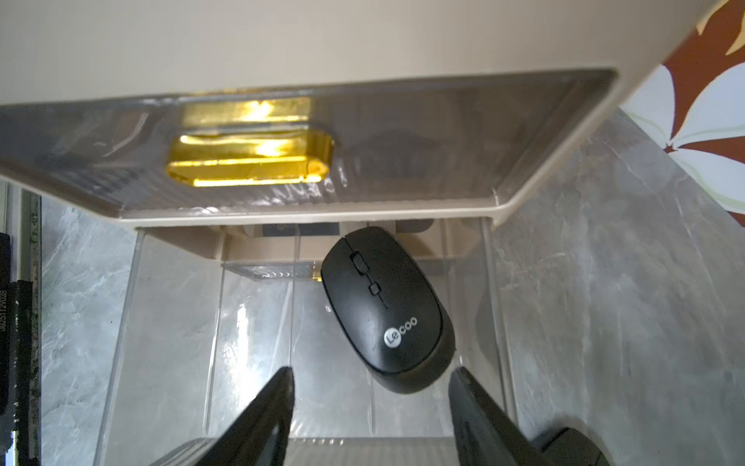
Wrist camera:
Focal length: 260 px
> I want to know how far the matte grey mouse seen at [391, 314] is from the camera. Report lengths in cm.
15.1 centimetres
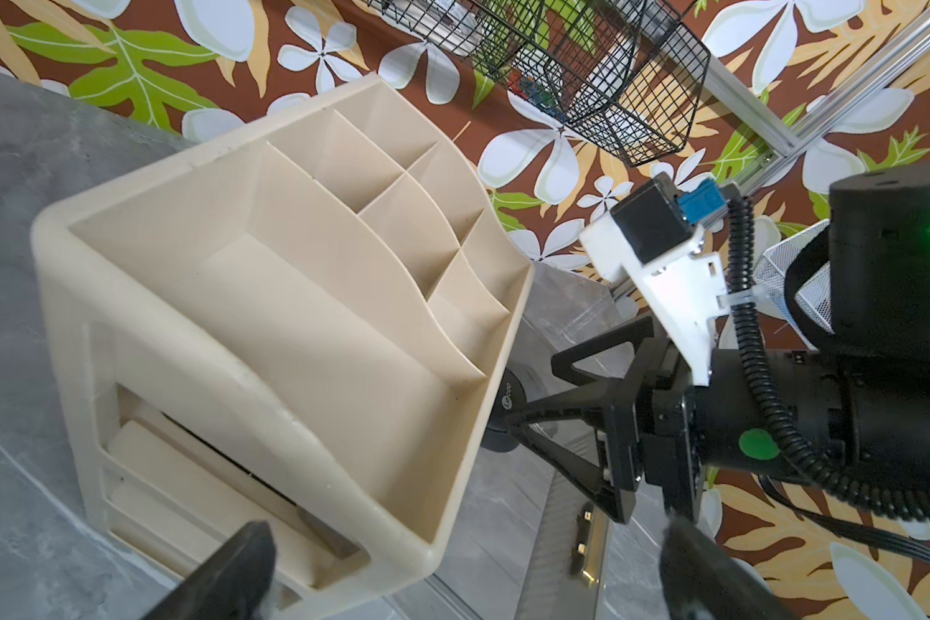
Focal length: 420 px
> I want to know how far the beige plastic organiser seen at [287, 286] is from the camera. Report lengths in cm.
20.6 centimetres
